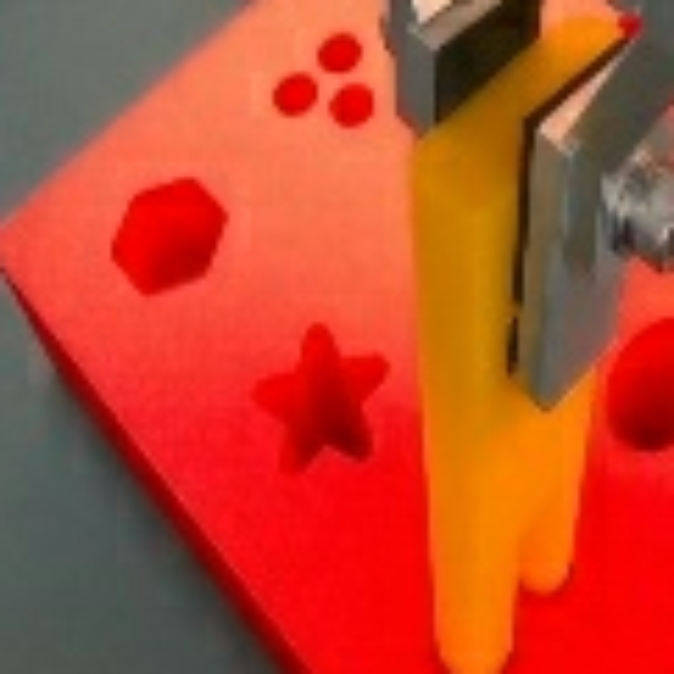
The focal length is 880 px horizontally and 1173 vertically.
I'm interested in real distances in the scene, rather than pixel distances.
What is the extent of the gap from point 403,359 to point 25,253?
0.403ft

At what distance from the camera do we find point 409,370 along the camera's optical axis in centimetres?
24.7

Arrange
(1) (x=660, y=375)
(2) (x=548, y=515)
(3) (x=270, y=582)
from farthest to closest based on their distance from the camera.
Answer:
(1) (x=660, y=375), (3) (x=270, y=582), (2) (x=548, y=515)

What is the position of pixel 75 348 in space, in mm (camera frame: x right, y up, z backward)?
(-75, -3, -268)

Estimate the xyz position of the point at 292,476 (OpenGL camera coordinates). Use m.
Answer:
(-0.012, -0.029, -0.239)

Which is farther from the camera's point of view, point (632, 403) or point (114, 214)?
point (114, 214)

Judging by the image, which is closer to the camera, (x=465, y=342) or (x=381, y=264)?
(x=465, y=342)

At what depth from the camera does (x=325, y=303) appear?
0.859 ft

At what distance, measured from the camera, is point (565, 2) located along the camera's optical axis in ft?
1.01

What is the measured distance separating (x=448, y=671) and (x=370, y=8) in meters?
0.19

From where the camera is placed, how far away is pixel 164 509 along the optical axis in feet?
0.94

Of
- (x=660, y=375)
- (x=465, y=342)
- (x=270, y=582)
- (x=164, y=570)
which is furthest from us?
(x=164, y=570)

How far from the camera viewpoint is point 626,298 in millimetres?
247

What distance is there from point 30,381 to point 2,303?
3.1cm

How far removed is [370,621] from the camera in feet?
0.71

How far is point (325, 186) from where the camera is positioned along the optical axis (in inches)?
11.12

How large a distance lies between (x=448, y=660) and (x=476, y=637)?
0.53 inches

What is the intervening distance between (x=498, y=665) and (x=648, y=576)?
43 millimetres

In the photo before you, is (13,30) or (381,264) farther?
(13,30)

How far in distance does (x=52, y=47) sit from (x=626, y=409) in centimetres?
28.0

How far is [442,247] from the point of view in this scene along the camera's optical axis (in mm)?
126

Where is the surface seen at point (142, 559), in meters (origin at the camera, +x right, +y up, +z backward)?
(-0.062, -0.054, -0.288)

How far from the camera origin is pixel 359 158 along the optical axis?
286 millimetres
